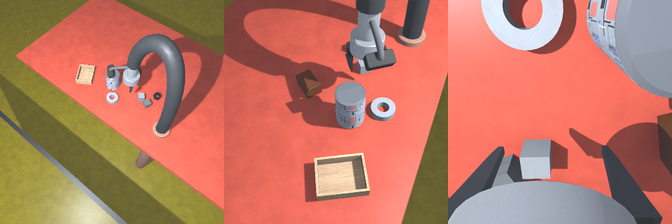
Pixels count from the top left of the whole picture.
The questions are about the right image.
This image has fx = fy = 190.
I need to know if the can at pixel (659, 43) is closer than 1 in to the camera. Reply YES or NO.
NO
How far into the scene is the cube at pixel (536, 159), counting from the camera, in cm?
Roughly 21.1 cm from the viewpoint.
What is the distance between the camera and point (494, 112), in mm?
221 mm or so.
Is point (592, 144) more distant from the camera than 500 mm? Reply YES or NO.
NO
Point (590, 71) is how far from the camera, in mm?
Roughly 197 mm.
